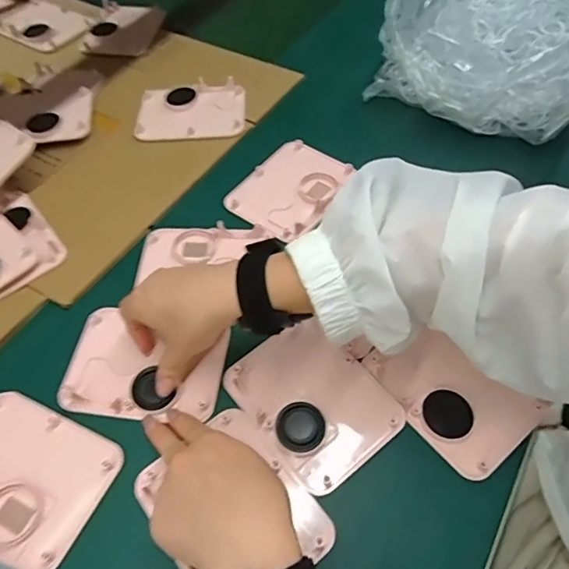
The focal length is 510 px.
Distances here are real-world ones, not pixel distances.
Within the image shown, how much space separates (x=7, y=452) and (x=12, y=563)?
3.14 inches

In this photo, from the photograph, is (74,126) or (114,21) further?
(114,21)

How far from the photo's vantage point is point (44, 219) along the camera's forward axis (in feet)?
1.70

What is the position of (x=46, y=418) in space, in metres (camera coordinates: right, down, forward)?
(-0.188, 0.106, 0.405)

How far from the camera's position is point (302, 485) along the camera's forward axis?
0.37 meters

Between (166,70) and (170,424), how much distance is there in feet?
1.59

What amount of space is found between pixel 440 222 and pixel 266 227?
0.778 feet

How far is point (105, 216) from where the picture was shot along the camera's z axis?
528mm

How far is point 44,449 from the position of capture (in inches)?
15.40

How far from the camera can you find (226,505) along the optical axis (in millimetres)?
282

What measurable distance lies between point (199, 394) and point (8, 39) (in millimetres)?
625

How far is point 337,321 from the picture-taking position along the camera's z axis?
1.072 feet

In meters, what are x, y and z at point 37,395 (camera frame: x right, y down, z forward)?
(-0.201, 0.091, 0.418)

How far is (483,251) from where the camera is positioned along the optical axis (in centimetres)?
28.7

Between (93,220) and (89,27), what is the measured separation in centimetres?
38.4

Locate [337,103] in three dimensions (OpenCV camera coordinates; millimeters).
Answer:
(81, -277, 783)

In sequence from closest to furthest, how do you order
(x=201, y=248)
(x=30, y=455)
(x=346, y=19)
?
1. (x=30, y=455)
2. (x=201, y=248)
3. (x=346, y=19)

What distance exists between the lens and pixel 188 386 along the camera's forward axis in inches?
16.39

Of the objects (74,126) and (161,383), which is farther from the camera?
(74,126)

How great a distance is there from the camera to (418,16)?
22.45 inches

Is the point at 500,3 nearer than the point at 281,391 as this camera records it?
No

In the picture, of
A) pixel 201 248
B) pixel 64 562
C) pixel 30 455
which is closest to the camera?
pixel 64 562

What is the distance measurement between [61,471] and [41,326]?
134 mm
